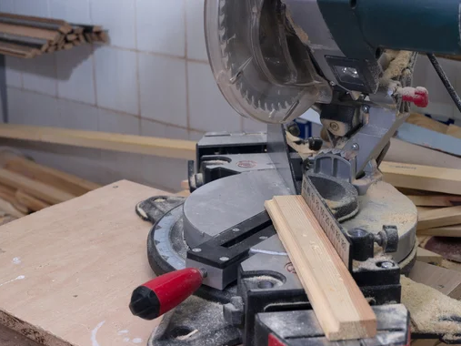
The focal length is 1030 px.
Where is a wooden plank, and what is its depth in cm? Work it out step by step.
Position in the image: (322, 270)
Opposite edges: (278, 198), (358, 338)
Span in the image = sqrt((358 - 278)^2 + (338 - 198)^2) = 161 px
True span: about 24.0 cm
Distance = focal length * true span / span in the image = 1030 * 24.0 / 161 = 153.5 cm
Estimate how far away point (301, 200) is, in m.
1.77
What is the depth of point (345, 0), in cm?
156.5
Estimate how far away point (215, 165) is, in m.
2.06
